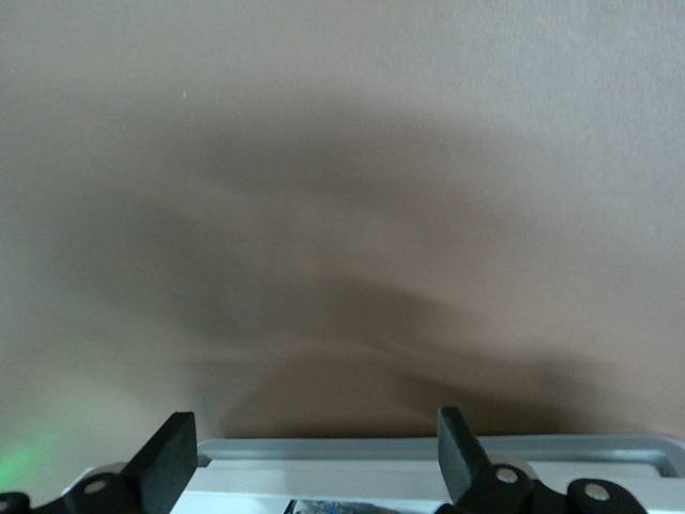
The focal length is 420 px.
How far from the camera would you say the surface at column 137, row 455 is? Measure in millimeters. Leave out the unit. 118
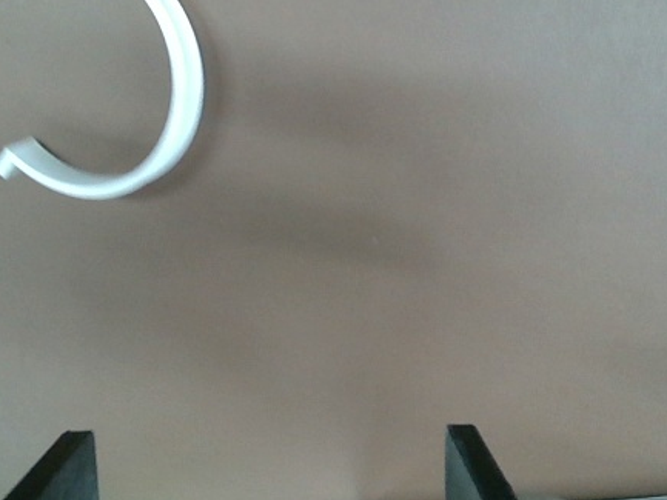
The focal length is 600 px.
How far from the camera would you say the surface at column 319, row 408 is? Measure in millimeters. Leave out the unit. 427
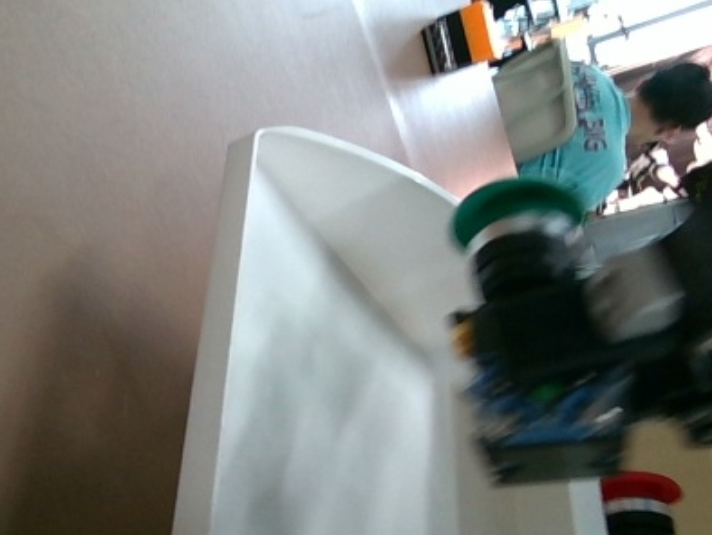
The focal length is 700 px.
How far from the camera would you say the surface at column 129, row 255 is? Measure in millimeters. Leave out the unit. 286
